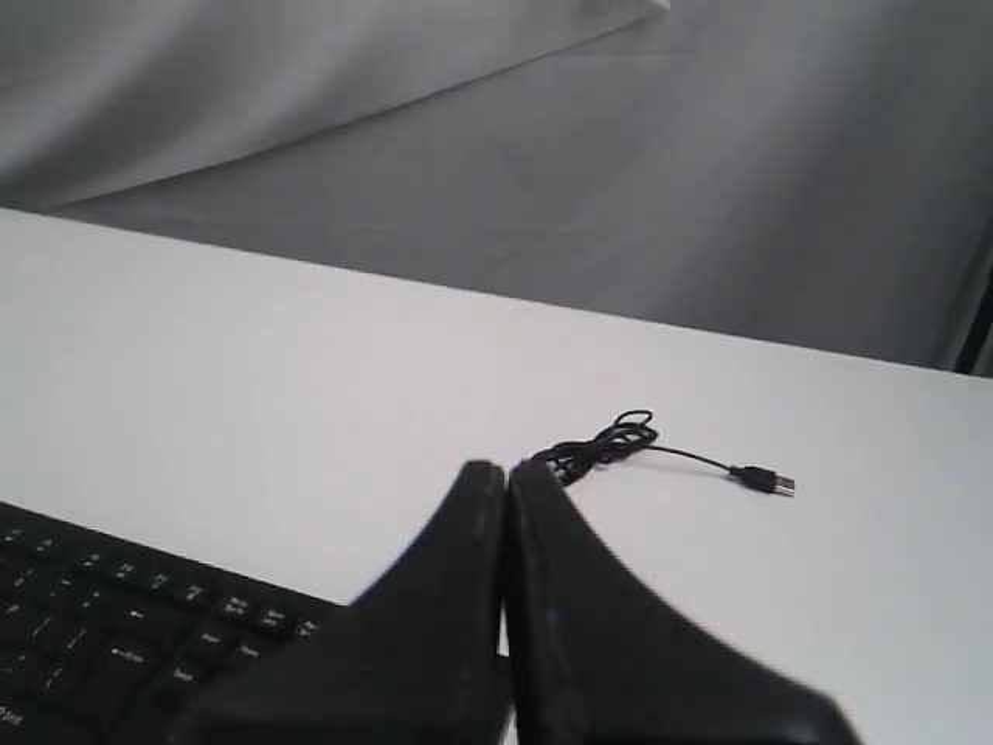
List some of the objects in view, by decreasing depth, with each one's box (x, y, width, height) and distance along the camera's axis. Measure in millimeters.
1. black USB cable: [534, 410, 262, 87]; 528 mm
2. black keyboard: [0, 503, 337, 242]; 337 mm

